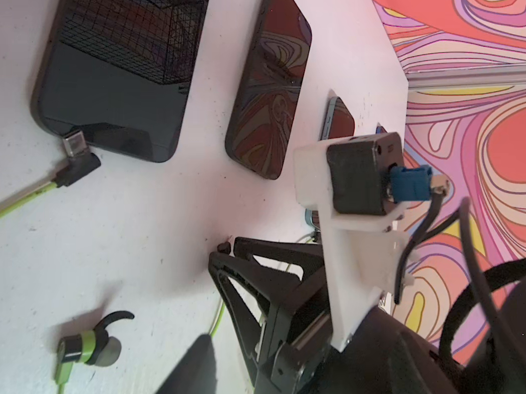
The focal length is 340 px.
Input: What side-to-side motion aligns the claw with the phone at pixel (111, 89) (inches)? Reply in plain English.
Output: With respect to the gripper tips, the lateral displacement of the phone at pixel (111, 89) is 3.6 inches to the left.
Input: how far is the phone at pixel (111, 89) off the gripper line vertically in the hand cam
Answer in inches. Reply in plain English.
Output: For the arm to point straight at the phone at pixel (111, 89), its up/down shift in the gripper's own frame is 1.8 inches up.
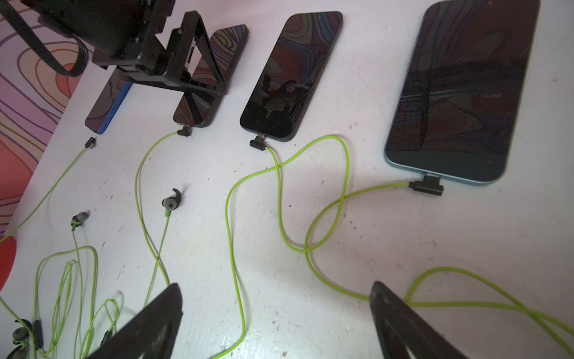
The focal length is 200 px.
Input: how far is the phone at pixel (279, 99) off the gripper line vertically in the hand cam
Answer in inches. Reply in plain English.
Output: For the arm to point straight at the phone at pixel (279, 99), its up/down shift in the gripper's own frame is 2.5 inches up.
